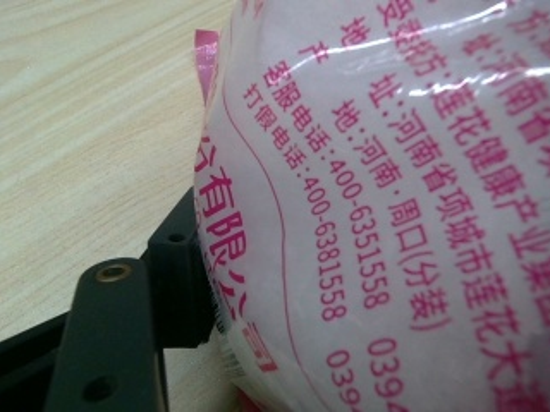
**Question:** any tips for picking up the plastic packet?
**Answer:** Grip it gently but firmly, since the film looks slick and could slip or tear if pinched too hard.

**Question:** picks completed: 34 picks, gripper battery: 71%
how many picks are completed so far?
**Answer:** 34 picks have been completed.

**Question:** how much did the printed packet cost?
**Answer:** Can't tell the price from the photo.

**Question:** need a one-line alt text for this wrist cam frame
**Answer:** A white plastic packet with pink Chinese printing lies on a pale wood-look surface beside black gripper parts.

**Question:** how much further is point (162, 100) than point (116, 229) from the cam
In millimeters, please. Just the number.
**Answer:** 23

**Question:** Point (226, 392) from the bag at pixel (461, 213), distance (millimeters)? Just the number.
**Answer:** 78

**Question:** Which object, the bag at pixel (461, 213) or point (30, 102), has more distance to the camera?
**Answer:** point (30, 102)

